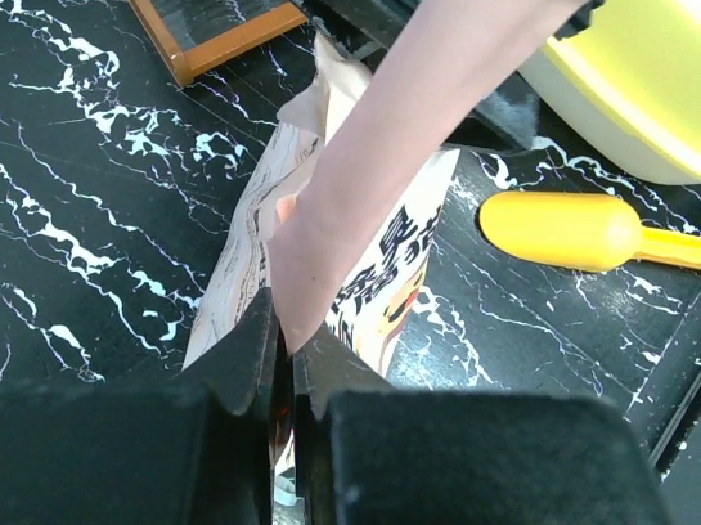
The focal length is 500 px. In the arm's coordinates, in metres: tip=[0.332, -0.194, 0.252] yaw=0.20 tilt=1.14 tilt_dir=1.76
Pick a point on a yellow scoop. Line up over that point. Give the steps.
Yellow scoop: at (576, 230)
Going straight down, the gripper lands at: (277, 346)
Offset right in the image ≈ 0.221 m
Offset up in the image ≈ 0.086 m
Image right, in the arm's axes = (cos(yaw), sin(yaw)) = (cos(0.20), sin(0.20)) = (0.980, 0.199)
Image up, in the arm's axes = (-sin(yaw), cos(yaw)) = (-0.199, 0.980)
Move = offset right × image right + offset up × image up = 0.221 × (0.980, 0.199) + 0.086 × (-0.199, 0.980) = (0.199, 0.128) m
Target = tip + move = (0.332, -0.194) + (0.199, 0.128) = (0.531, -0.066) m
Distance to move = √(0.199² + 0.128²) = 0.237 m
Lined up to begin with (within 0.02 m)? 0.237 ≥ 0.02, so no
